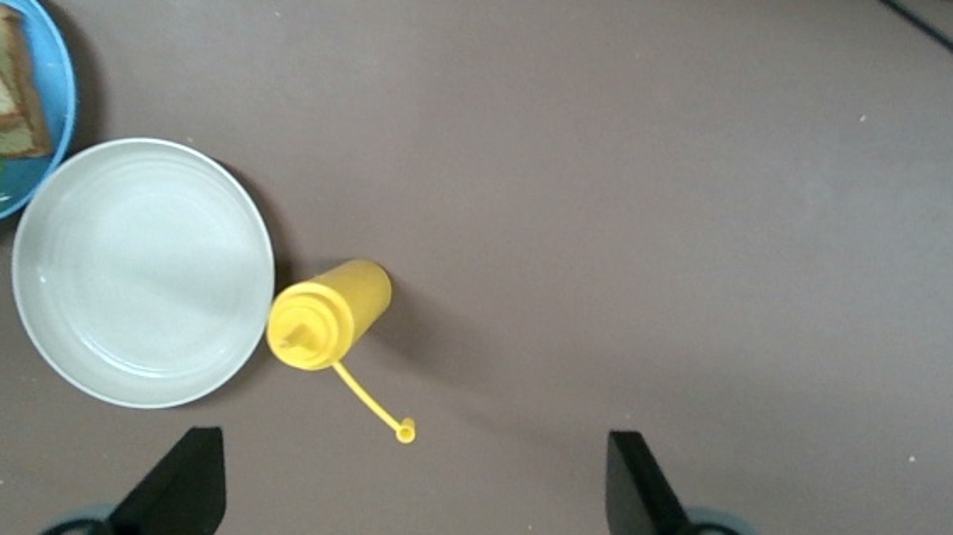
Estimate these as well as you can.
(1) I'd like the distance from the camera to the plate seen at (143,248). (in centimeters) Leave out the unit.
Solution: 49.1
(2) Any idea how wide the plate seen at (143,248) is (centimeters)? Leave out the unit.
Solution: 19.7
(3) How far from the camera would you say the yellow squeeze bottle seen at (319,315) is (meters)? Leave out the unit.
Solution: 0.343
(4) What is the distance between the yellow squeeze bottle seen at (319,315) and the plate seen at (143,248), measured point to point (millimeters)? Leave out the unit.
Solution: 224
